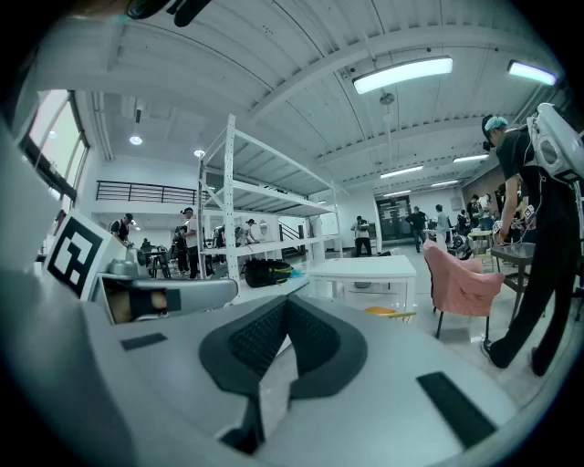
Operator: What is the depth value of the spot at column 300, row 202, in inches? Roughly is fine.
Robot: 56 inches
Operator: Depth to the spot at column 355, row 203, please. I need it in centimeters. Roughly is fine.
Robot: 522 centimeters
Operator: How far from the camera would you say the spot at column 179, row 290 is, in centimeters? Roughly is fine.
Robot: 9 centimeters
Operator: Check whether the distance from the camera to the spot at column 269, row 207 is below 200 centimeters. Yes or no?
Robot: Yes
